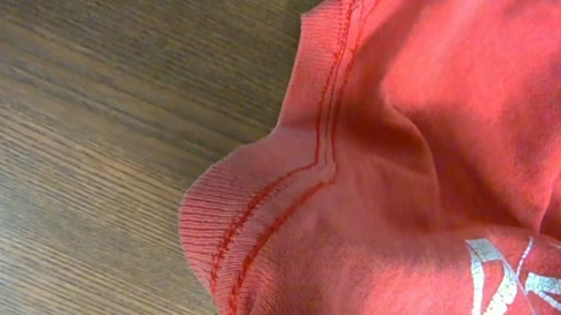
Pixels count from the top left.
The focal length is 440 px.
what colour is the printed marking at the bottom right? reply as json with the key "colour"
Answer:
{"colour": "white"}
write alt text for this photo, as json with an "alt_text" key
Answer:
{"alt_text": "a red garment with a ribbed, stitched edge lying on a brown wood-grain surface"}
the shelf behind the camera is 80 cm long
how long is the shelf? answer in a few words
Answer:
80 cm
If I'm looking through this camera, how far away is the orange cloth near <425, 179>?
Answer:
17.5 cm
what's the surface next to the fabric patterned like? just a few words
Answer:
wood grain with fine streaks
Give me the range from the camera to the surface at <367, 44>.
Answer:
17.9 cm
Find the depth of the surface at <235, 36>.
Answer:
17.7 cm
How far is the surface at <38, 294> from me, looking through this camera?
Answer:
16.9 cm
